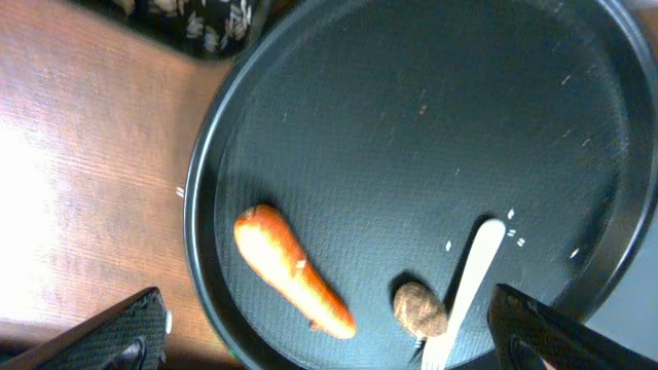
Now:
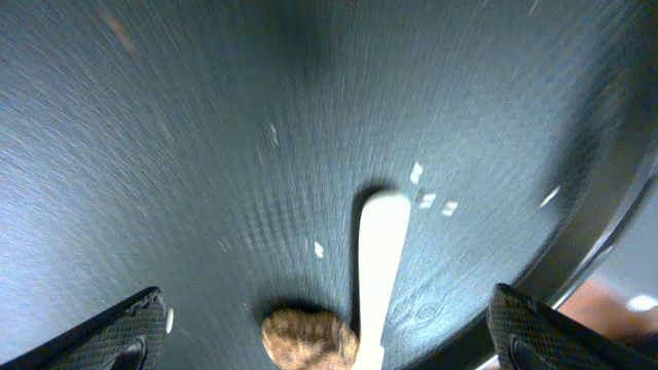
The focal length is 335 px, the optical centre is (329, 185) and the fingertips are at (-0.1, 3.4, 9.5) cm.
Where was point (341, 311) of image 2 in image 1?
[439, 297]
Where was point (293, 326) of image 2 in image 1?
[421, 291]
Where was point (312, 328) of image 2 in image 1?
[431, 297]
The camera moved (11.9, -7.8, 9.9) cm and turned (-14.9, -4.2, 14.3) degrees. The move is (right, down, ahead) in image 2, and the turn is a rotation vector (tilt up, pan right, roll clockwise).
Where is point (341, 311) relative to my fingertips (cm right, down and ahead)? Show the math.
Match in image 1: (439, 297)
Lens distortion: small
Corrected for the turn = (439, 297) rotated by (14.9, 4.2, -14.3) degrees = (475, 176)
Shift in y = 176 − 311 = -135 px
Pixels from centre = 176 − 185 = -9 px
Depth = (focal length × move down − pixels from centre × move ahead) / shift = (335 × (-7.8) − (-9) × 9.9) / (-135) = (-2613 − (-89.1)) / (-135) = -2523.9 / (-135) = 18.7 cm
Right of the camera = (x − centre x) × depth / focal length = (341 − 329) × 18.7 / 335 = 0.7 cm
Down from the camera = (y − centre y) × depth / focal length = (311 − 185) × 18.7 / 335 = 7.0 cm
From the fingertips = (right, down, depth) − fingertips = (0.7, 7.0, 18.7) − (-0.1, 3.4, 9.5) = (0.8, 3.6, 9.2) cm
If I closed now, would that point be between the fingertips? no
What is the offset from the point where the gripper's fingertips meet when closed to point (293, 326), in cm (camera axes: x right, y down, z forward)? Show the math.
Match in image 1: (421, 291)
Lens distortion: small
Corrected for the turn = (421, 291) rotated by (14.9, 4.2, -14.3) degrees = (456, 175)
Shift in x = 456 − 293 = 163 px
Pixels from centre = 456 − 329 = 127 px
Depth = (focal length × move right − pixels from centre × move ahead) / shift = (335 × 11.9 − 127 × 9.9) / 163 = (3986.5 − 1257.3) / 163 = 2729.2 / 163 = 16.7 cm
Right of the camera = (x − centre x) × depth / focal length = (293 − 329) × 16.7 / 335 = -1.8 cm
Down from the camera = (y − centre y) × depth / focal length = (326 − 185) × 16.7 / 335 = 7.0 cm
From the fingertips = (right, down, depth) − fingertips = (-1.8, 7.0, 16.7) − (-0.1, 3.4, 9.5) = (-1.7, 3.6, 7.2) cm
If I closed now, would that point be between the fingertips? no
